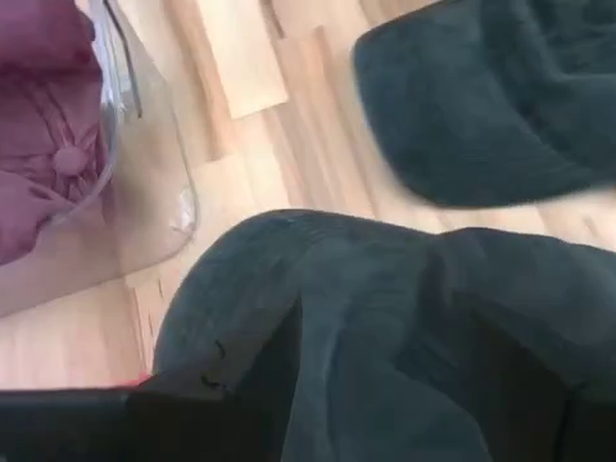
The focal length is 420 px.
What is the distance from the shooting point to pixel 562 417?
0.192 ft

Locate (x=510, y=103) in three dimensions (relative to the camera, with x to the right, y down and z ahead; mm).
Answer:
(113, -72, 223)

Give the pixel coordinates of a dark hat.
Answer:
[448,320]

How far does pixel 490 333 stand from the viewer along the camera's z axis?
0.260ft

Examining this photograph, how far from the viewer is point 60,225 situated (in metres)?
0.19

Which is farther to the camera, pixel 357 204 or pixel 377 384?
pixel 357 204

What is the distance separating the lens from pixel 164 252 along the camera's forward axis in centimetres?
27.1

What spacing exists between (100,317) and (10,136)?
0.12m

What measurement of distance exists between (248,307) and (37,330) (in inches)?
6.63

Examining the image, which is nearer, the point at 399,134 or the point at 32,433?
the point at 32,433

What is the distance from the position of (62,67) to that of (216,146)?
9.4 cm

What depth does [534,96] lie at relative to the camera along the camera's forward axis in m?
0.22

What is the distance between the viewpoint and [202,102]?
29.9 cm

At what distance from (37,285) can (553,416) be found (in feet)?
0.95

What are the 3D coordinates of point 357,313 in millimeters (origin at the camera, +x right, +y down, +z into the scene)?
(22, 36, 178)

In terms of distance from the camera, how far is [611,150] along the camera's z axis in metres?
0.21

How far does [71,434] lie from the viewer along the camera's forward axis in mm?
37

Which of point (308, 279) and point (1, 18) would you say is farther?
point (1, 18)
